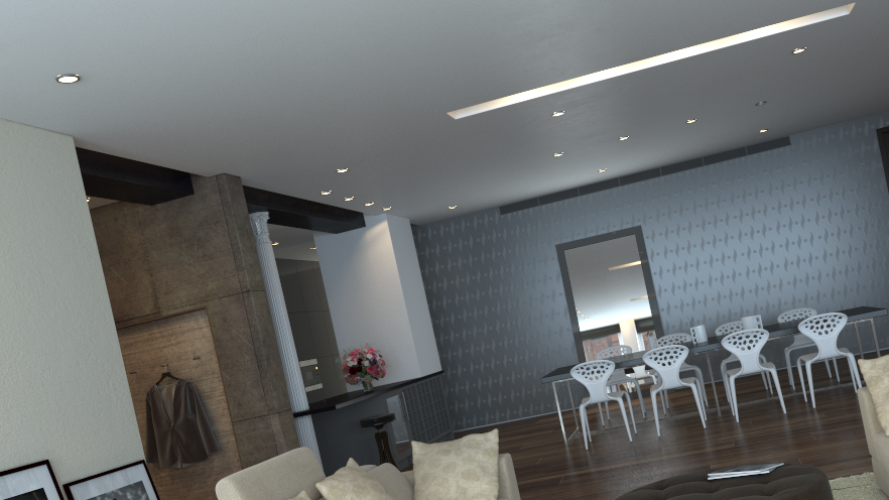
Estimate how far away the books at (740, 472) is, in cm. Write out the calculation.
Edge pixels: (707, 474), (783, 465)
True size: about 37.5 cm
Size in the image = sqrt((783 - 707)^2 + (474 - 465)^2) = 77 px
Focal length: about 890 px
Depth = focal length * true size / size in the image = 890 * 37.5 / 77 = 433.4 cm
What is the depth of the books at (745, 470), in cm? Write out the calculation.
Edge pixels: (707, 473), (784, 465)
True size: about 37.9 cm
Size in the image = sqrt((784 - 707)^2 + (473 - 465)^2) = 77 px
Depth = focal length * true size / size in the image = 890 * 37.9 / 77 = 438.1 cm
